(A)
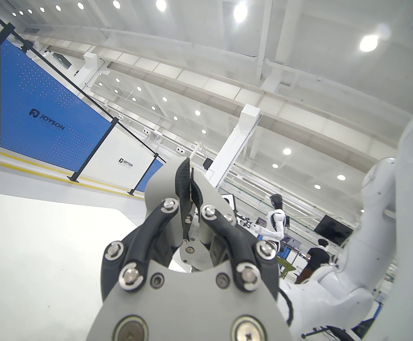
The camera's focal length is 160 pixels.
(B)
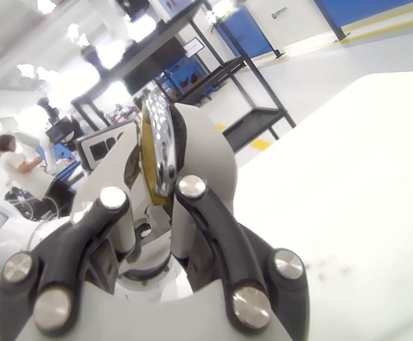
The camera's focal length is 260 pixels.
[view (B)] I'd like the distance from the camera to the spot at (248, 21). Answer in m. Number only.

3.81

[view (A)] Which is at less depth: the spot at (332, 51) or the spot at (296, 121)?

spot at (332, 51)

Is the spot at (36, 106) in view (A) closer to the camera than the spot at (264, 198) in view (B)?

no

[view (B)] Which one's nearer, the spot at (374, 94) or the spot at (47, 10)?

spot at (374, 94)

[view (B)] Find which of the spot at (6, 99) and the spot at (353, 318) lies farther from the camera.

spot at (6, 99)

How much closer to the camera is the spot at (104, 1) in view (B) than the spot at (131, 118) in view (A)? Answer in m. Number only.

2.79

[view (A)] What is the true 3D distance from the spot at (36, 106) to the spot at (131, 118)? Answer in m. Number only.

6.23

